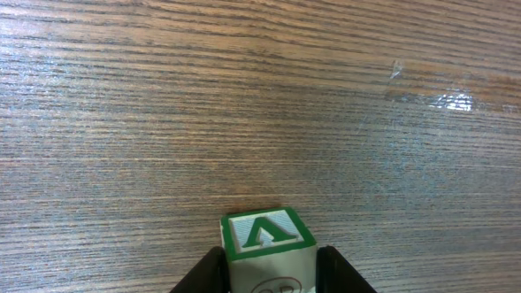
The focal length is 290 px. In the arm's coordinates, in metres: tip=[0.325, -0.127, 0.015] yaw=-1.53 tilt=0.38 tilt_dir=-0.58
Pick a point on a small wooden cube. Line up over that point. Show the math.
Small wooden cube: pixel (266, 238)
Spot straight below the gripper: (272, 261)
Error right in the picture ≈ -0.001 m
Error up in the picture ≈ 0.006 m
Picture right, in the arm's axes = (cos(yaw), sin(yaw)) = (cos(-1.53), sin(-1.53)) = (0.041, -0.999)
Picture up, in the arm's axes = (-sin(yaw), cos(yaw)) = (0.999, 0.041)
Move = error right * picture right + error up * picture up = -0.001 * (0.041, -0.999) + 0.006 * (0.999, 0.041) = (0.006, 0.001) m
Goal = tip + move = (0.325, -0.127) + (0.006, 0.001) = (0.331, -0.126) m
Length of the move = sqrt(0.006^2 + 0.001^2) = 0.006 m
Lined up before the move (within 0.02 m)? 0.006 < 0.02, so yes
